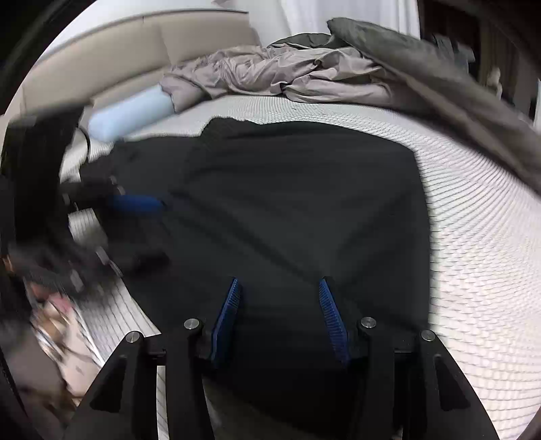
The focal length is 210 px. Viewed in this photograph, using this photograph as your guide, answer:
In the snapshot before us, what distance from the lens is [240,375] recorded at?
0.265 feet

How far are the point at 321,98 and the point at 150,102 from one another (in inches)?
26.42

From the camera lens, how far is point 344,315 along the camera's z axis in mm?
76

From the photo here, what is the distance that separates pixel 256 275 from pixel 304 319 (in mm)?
37

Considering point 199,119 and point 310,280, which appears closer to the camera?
point 310,280

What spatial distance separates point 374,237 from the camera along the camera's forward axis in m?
0.129

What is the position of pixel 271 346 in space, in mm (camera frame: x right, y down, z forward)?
(-2, 55, 90)

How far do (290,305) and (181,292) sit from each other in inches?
2.51

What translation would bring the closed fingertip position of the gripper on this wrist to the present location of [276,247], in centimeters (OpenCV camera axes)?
(-0.1, -2.7, -0.1)

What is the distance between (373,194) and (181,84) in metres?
0.926

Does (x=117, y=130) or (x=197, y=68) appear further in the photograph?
(x=197, y=68)

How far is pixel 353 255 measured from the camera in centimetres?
12.2

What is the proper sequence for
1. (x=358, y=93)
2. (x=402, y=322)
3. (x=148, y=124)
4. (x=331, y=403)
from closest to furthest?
(x=331, y=403), (x=402, y=322), (x=358, y=93), (x=148, y=124)

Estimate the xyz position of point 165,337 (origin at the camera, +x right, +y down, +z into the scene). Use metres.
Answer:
(-0.041, 0.039, 0.063)

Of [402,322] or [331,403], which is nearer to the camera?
[331,403]

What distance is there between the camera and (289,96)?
572mm

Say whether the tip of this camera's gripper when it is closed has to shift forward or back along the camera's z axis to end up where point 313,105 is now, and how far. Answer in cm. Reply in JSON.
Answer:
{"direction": "forward", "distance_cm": 37.7}

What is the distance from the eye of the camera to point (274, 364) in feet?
0.275

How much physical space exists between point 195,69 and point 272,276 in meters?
1.019

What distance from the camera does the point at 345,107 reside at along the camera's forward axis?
1.564 ft

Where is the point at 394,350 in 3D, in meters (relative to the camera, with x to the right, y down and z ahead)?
(0.041, 0.042, 0.056)

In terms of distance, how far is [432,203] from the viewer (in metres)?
0.178

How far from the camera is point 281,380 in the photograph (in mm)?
78

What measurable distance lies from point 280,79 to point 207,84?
0.340 meters

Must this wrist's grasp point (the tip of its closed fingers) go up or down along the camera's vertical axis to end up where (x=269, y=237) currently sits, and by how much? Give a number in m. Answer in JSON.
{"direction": "up", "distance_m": 0.033}

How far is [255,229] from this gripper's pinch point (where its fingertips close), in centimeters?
4.1

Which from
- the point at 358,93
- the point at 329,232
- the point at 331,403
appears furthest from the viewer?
the point at 358,93
